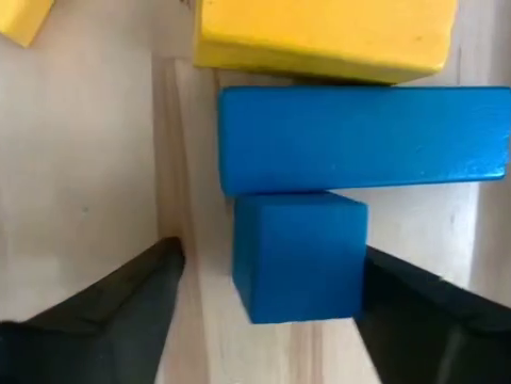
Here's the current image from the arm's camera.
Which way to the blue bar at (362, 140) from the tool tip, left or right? right
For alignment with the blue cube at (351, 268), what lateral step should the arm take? right: 0.7 in
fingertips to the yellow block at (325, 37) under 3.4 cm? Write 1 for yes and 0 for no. 0
